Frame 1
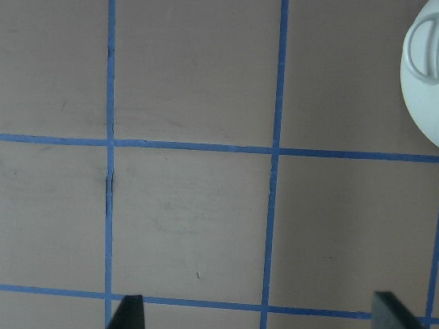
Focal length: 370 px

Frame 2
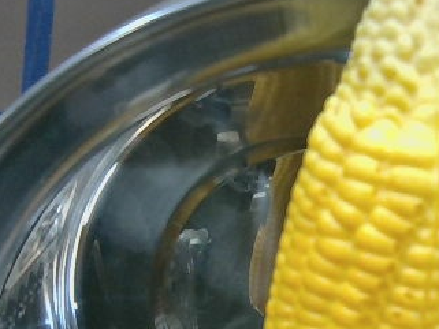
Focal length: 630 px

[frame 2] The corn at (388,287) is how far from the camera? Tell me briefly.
Looks like 109 mm.
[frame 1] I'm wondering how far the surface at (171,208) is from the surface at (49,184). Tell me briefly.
It's about 187 mm.
